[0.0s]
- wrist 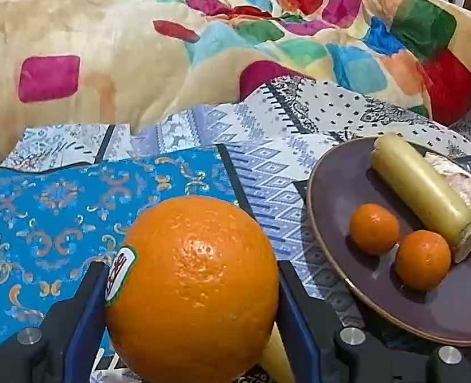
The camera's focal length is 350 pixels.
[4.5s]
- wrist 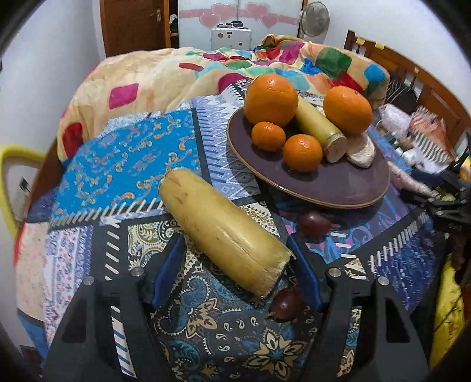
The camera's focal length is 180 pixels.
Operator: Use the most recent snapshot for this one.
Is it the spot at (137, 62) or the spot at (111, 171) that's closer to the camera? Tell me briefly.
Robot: It's the spot at (111, 171).
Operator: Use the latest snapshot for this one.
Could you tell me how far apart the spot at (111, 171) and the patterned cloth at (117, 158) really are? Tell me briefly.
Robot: Looks like 2.1 cm.
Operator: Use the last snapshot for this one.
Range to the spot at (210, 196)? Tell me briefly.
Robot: It's roughly 11.2 cm from the lens.
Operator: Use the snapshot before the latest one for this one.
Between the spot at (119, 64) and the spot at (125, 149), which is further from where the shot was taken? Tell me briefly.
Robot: The spot at (119, 64) is the farther one.
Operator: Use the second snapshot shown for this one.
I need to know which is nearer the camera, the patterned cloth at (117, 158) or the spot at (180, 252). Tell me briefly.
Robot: The spot at (180, 252), it seems.
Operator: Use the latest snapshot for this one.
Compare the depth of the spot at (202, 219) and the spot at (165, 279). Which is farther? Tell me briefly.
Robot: That's the spot at (202, 219).
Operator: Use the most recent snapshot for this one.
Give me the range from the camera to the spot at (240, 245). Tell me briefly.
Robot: About 9.2 cm.
